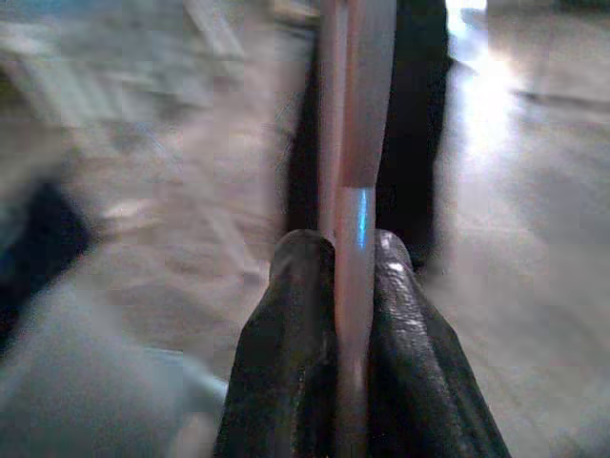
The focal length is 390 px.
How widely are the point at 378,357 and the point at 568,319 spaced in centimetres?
96.7

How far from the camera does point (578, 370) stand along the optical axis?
783 millimetres

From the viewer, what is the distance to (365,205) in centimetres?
6.6

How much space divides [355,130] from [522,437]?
87.3cm

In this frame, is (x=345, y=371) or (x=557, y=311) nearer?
(x=345, y=371)

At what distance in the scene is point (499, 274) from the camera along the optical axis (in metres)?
0.901

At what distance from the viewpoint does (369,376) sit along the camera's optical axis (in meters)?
0.060

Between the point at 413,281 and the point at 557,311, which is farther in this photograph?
the point at 557,311

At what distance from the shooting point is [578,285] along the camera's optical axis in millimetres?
863

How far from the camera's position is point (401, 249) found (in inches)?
3.12

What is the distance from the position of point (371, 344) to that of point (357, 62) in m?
0.045

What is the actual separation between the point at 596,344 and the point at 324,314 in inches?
38.64

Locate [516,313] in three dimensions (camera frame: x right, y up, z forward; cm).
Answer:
(46.4, -18.8, 84.7)

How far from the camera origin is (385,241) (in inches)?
3.08

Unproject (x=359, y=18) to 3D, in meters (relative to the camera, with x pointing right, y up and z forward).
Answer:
(0.009, 0.033, 0.061)

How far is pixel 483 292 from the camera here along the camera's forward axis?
882 millimetres
